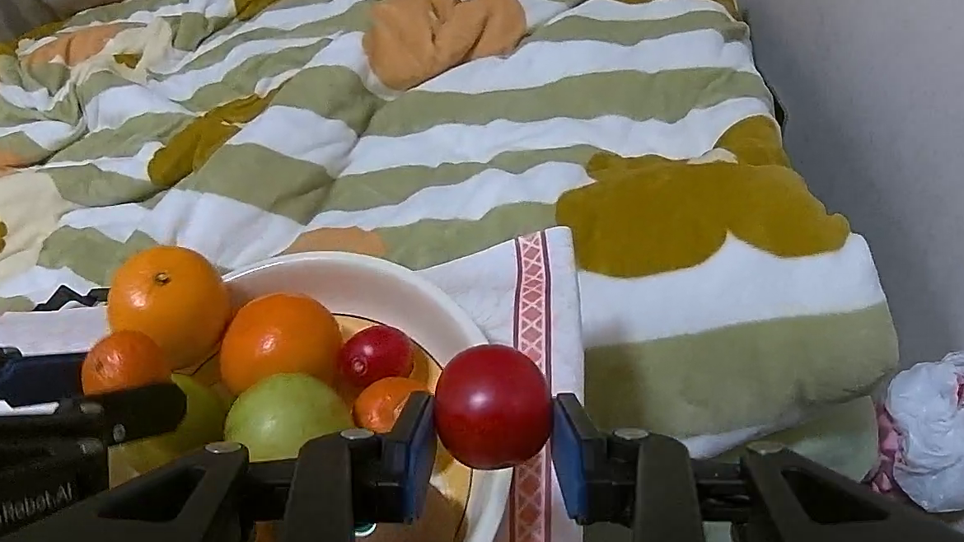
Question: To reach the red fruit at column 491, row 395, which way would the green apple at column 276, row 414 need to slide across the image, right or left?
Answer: right

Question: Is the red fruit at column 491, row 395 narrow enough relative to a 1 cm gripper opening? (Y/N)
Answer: N

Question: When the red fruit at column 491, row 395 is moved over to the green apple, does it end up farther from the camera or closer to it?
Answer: farther

